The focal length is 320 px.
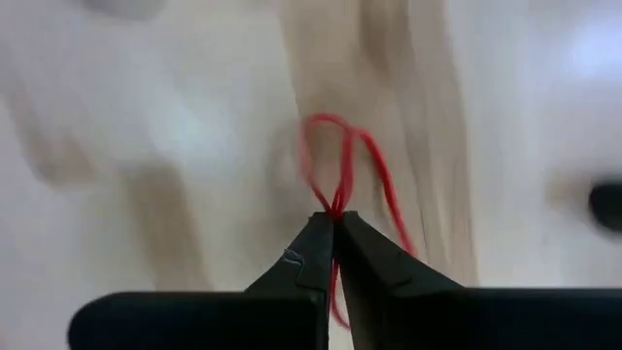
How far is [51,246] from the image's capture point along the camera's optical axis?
4.14 inches

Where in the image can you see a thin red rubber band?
(351, 155)

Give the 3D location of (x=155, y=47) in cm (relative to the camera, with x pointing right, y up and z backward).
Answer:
(-4.9, 4.0, -10.0)

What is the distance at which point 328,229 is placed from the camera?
0.288 feet

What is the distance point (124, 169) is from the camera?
0.10m

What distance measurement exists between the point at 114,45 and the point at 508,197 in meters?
0.15

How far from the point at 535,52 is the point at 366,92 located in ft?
0.21

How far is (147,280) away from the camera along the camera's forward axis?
110mm

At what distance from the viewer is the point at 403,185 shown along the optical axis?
116 mm

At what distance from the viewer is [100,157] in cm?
10.3

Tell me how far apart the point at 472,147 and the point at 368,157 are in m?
0.04

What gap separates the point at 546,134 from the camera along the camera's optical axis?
0.12 metres

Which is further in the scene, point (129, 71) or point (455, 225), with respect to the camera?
point (455, 225)

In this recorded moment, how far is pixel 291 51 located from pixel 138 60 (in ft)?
0.16

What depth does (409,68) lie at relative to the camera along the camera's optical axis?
11.0 centimetres

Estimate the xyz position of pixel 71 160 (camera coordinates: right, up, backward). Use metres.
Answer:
(-0.077, 0.004, -0.102)

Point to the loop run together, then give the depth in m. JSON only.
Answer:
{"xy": [339, 197], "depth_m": 0.114}
